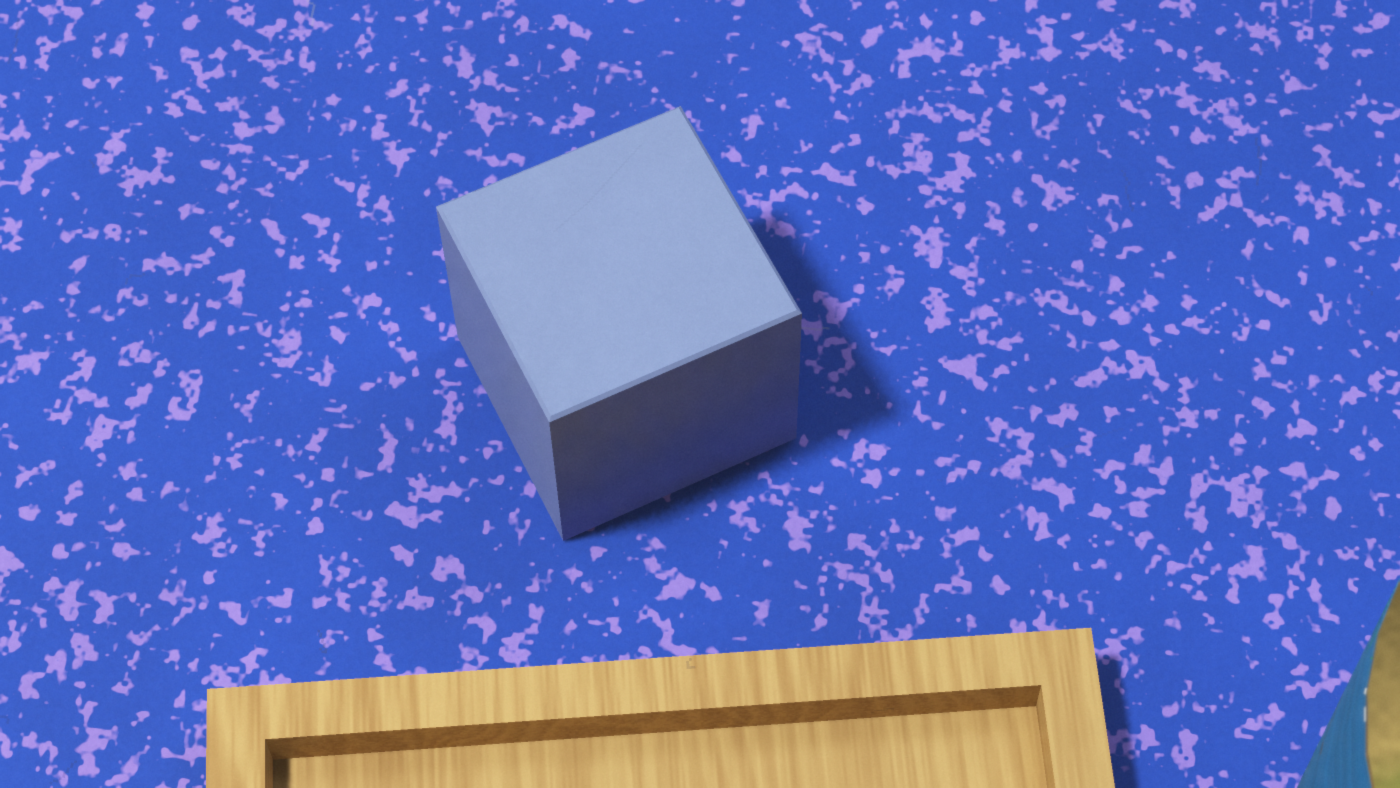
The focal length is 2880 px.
<question>Are the camera and the surface at (749,304) more than 160 millimetres apart? Write 1 for yes and 0 for no.</question>
<answer>1</answer>
<question>Estimate the true distance between the cube at (623,320) and the surface at (315,235). (in millimeters) Digits only.</question>
<answer>67</answer>
<question>Tell me the distance from the viewpoint to the cube at (623,320). (in millimeters) Digits only.</question>
<answer>363</answer>
<question>Camera distance of the surface at (1304,745), in millimeters? Digits only.</question>
<answer>372</answer>
<question>Could you estimate how far the surface at (322,575) is from the camera, in millimeters? Digits only.</question>
<answer>385</answer>
